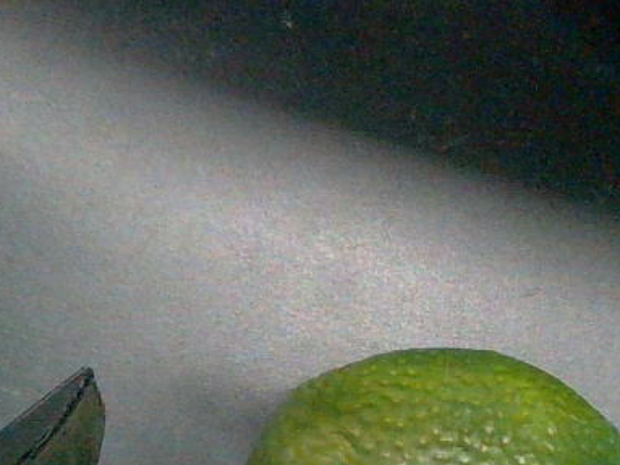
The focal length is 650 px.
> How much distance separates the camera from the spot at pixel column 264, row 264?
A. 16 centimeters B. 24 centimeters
A
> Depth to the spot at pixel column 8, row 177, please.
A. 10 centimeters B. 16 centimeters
B
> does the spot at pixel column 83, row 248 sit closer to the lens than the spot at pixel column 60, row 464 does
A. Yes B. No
B
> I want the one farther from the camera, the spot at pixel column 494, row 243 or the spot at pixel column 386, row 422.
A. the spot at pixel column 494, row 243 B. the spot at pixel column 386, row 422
A
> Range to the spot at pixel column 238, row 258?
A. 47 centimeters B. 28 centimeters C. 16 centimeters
C
